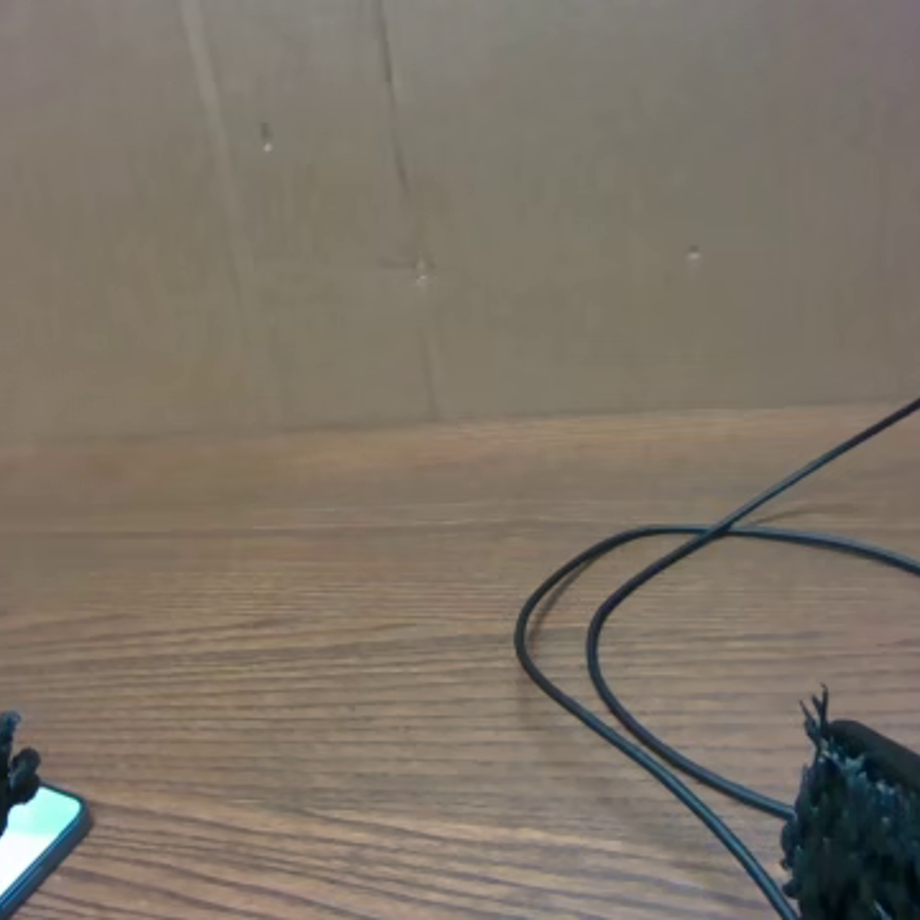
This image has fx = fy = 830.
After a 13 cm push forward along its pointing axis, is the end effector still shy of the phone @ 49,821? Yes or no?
Yes
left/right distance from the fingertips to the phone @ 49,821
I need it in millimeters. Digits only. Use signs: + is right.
-147
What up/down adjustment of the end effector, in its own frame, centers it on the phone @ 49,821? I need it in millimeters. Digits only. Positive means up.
-202
